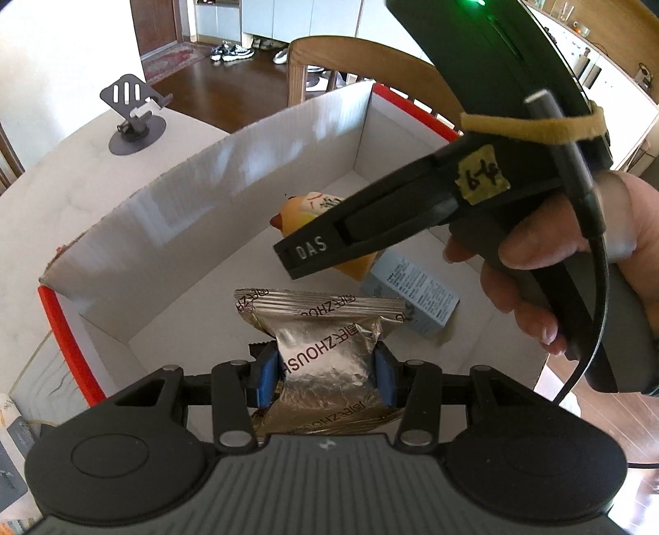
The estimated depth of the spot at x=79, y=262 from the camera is 13 cm.
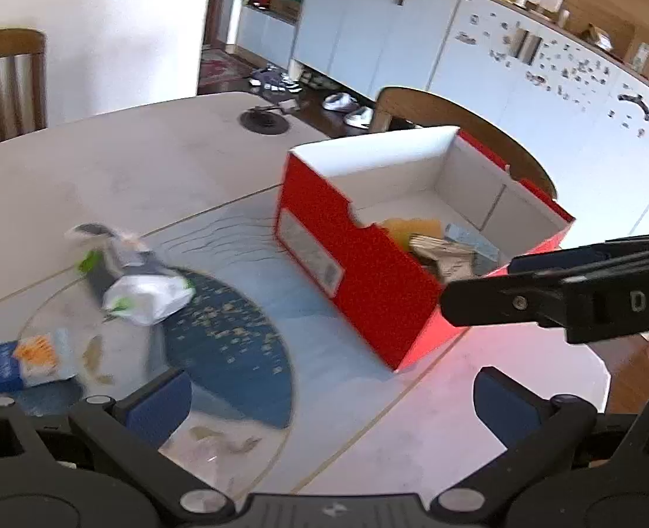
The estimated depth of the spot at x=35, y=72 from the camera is 89 cm.
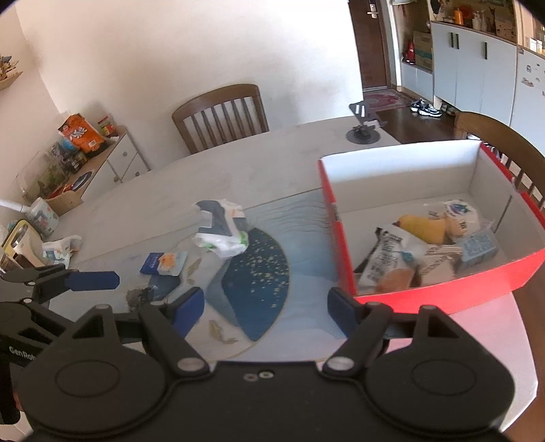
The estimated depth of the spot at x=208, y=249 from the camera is 42 cm.
